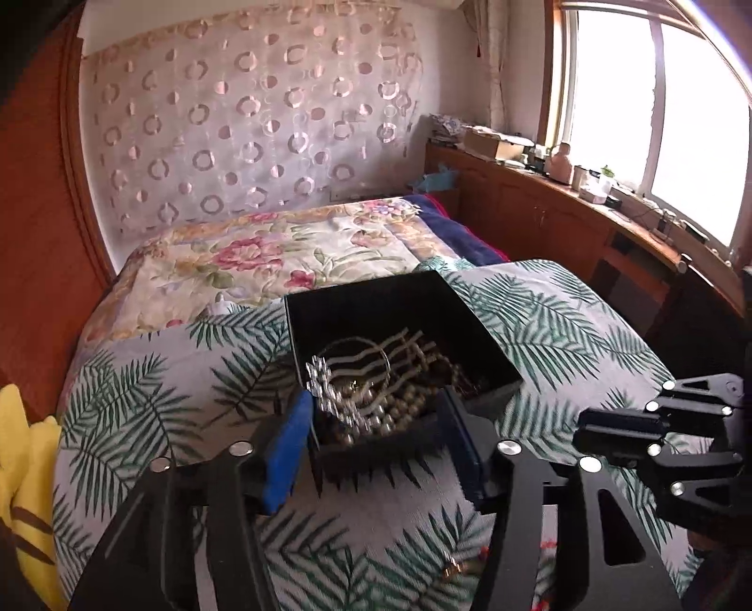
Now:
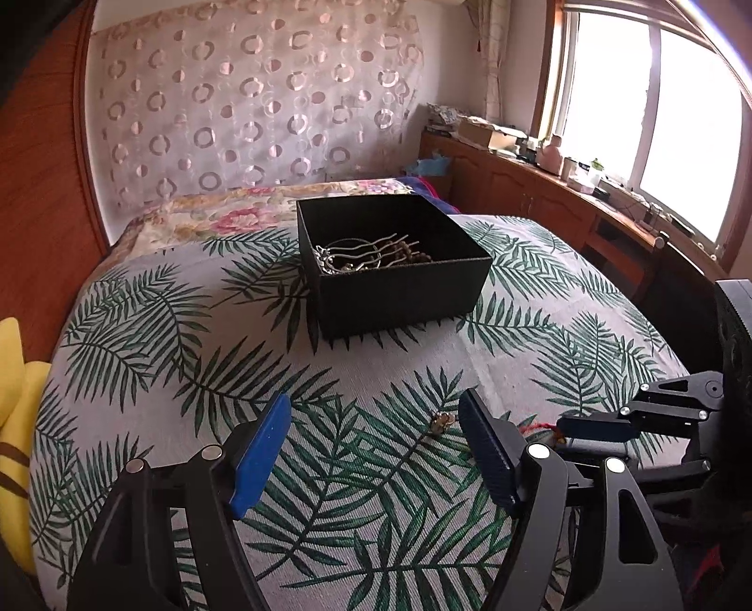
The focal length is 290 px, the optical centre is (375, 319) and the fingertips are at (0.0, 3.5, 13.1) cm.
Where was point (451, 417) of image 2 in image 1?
[463, 560]
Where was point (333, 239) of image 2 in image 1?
[333, 339]
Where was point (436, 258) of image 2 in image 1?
[456, 365]
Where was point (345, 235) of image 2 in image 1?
[346, 334]
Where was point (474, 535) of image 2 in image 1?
out of view
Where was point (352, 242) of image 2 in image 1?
[355, 344]
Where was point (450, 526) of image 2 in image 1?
out of view
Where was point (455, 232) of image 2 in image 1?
[479, 334]
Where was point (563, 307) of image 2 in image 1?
[592, 390]
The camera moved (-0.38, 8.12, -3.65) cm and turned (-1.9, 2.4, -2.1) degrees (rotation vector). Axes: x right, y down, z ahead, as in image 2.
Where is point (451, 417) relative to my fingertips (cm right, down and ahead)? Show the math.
Match in image 1: (463, 560)
Lens distortion: too large to triangulate
Depth by eye ~ 16.4 cm
Right of the camera ~ 4.5 cm
Down from the camera ~ 5.9 cm
From the fingertips = (right, down, depth) - fingertips = (4.5, 5.9, 16.4) - (0.0, 3.5, 13.1) = (4.5, 2.4, 3.3) cm
Is that point where the fingertips would close? no
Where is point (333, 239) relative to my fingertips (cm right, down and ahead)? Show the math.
Match in image 1: (333, 339)
Lens distortion: small
Without the rotation = (333, 339) rotated by (1.9, -2.4, 2.1) degrees = (320, 328)
Shift in y = 328 - 239 = 89 px
Pixels from centre = 328 - 319 = 9 px
Depth = (focal length * move down - pixels from centre * move ahead) / shift = (290 * 8.12 - 9 * (-3.65)) / 89 = (2354.8 - (-32.85)) / 89 = 2387.65 / 89 = 26.8 cm
Right of the camera ~ -4.0 cm
Down from the camera ~ -7.6 cm
From the fingertips = (right, down, depth) - fingertips = (-4.0, -7.6, 26.8) - (0.0, 3.5, 13.1) = (-4.0, -11.1, 13.7) cm
Is that point where the fingertips would close? no
